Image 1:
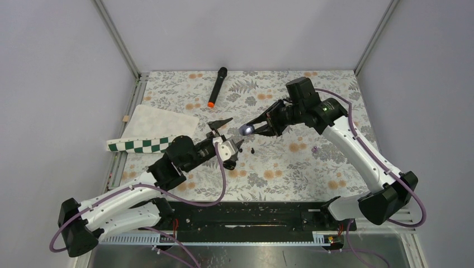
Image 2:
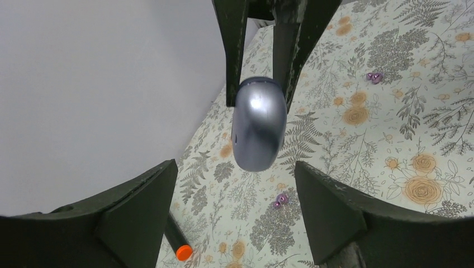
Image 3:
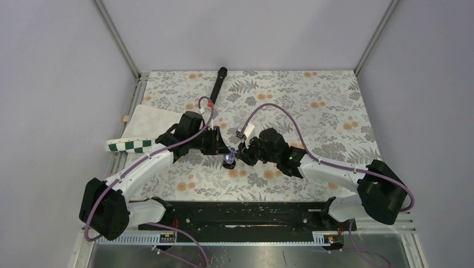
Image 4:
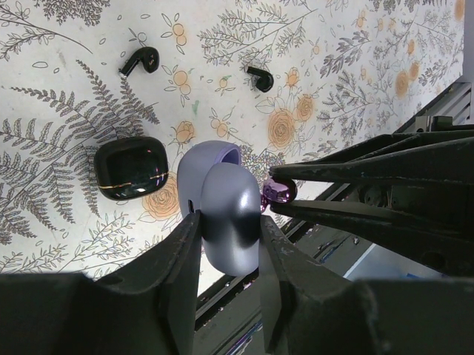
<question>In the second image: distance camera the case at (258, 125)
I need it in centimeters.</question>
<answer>12.3 centimeters</answer>
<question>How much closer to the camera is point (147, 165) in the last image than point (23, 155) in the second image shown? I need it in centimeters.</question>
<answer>26.2 centimeters</answer>
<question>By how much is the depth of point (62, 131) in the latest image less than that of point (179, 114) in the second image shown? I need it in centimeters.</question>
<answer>51.5 centimeters</answer>
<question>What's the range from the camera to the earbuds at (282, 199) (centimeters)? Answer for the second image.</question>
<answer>43.9 centimeters</answer>
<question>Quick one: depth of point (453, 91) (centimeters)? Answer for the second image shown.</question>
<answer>37.0 centimeters</answer>
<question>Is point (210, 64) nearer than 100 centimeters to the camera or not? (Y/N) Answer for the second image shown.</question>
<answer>Y</answer>
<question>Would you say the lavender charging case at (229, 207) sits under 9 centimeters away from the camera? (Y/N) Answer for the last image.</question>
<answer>N</answer>
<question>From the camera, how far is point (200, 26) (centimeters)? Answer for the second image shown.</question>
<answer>73.8 centimeters</answer>
